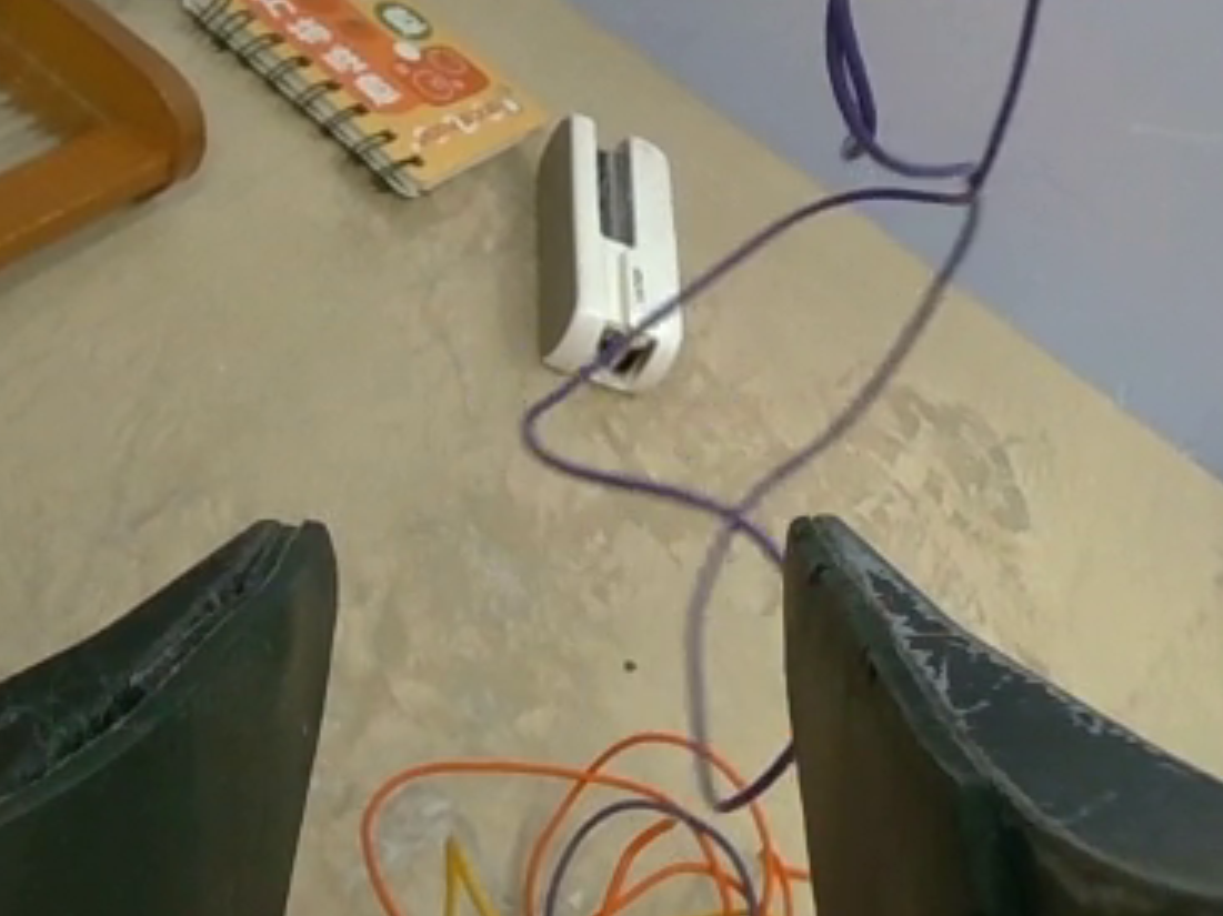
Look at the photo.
How wide does the hand have to open to take the small white stapler located at [601, 181]? No need to be exact. Tell me briefly.
In reality, the small white stapler located at [601, 181] is 44 millimeters wide.
